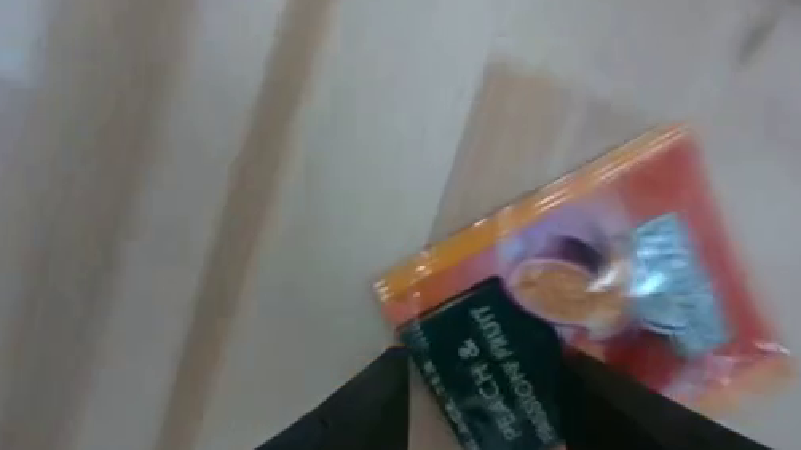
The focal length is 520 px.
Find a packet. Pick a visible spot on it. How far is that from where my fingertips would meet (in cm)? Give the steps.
Where the fingertips would meet: at (484, 363), depth ≈ 10.9 cm
Packet: at (597, 270), depth ≈ 11.8 cm
Forward = object depth - fingertip depth = 11.8 - 10.9 = 0.9 cm
Right of the fingertips ≈ 2.7 cm
Down from the fingertips ≈ -2.0 cm
Distance = sqrt(forward^2 + right^2 + down^2) = sqrt(0.9^2 + 2.7^2 + (-2.0)^2) = 3.5 cm
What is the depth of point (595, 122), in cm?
11.8
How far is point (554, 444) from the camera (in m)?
0.12
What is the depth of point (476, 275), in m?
0.12
